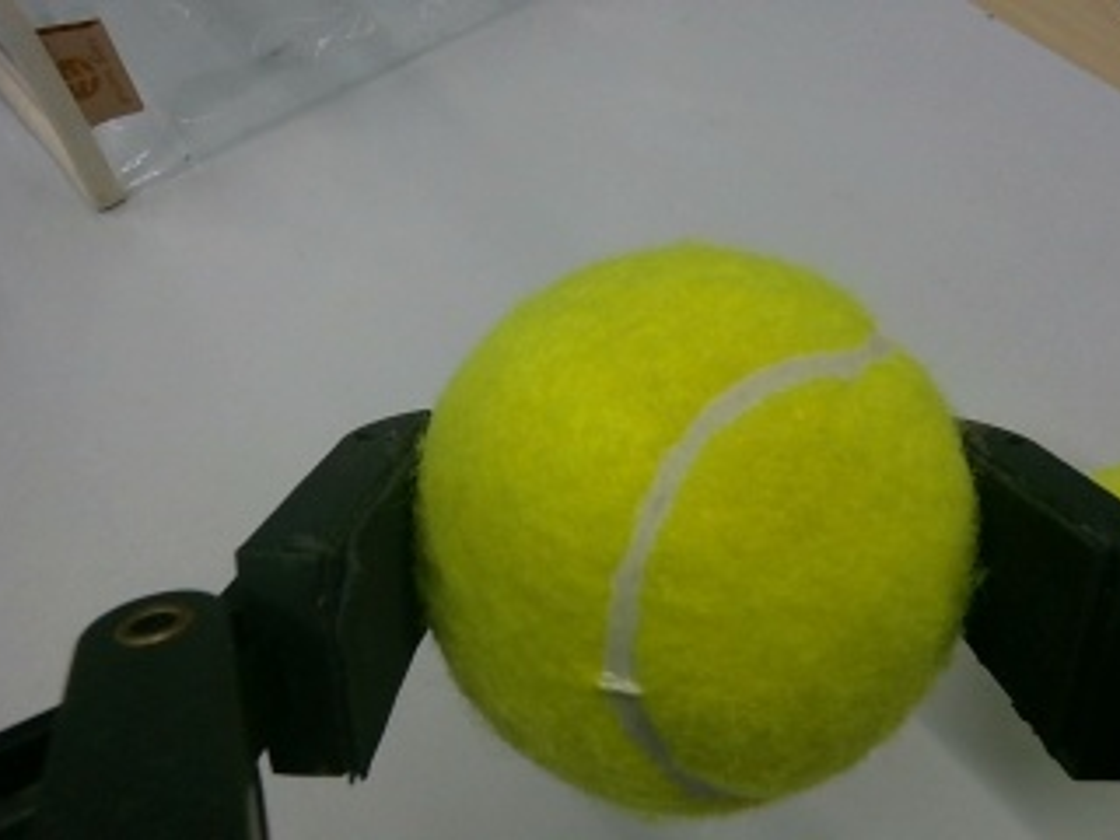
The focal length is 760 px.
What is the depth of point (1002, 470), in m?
0.09
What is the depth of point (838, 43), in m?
0.32
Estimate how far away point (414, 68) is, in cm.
30.2
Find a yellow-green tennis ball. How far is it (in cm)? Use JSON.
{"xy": [701, 502], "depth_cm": 6.9}
